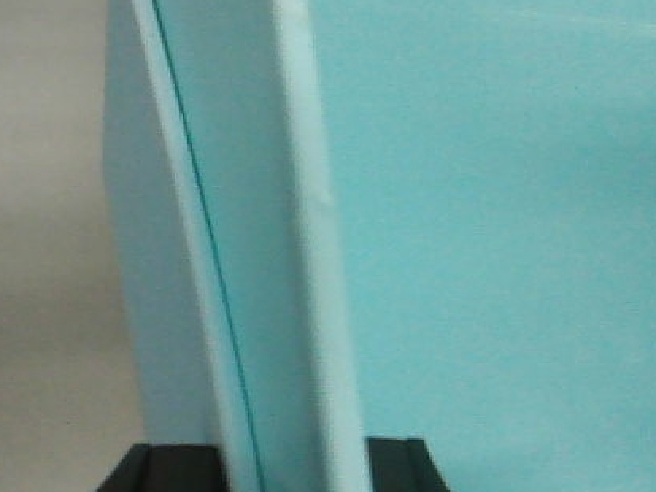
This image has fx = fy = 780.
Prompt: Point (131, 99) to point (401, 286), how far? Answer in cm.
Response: That's roughly 7.9 cm.

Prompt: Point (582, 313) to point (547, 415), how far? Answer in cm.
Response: That's roughly 2.9 cm.

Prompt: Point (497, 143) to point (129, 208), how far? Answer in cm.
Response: That's roughly 9.5 cm.

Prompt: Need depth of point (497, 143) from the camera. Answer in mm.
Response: It's roughly 204 mm from the lens.

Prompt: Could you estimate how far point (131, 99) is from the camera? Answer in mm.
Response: Approximately 151 mm.

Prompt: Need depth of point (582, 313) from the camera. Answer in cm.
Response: Roughly 20.9 cm from the viewpoint.

